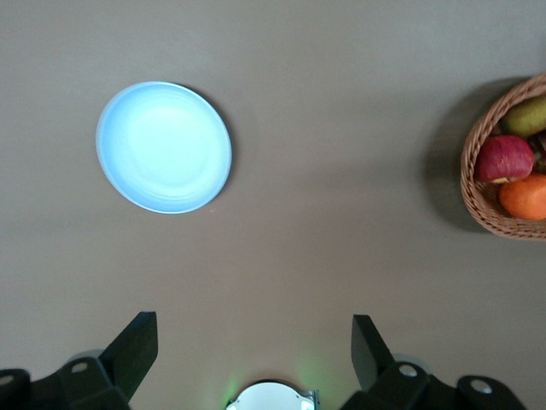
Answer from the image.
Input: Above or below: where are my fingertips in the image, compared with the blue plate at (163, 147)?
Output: Below.
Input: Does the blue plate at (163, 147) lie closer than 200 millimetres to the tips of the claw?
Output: No.
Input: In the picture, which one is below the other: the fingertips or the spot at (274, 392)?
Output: The spot at (274, 392).
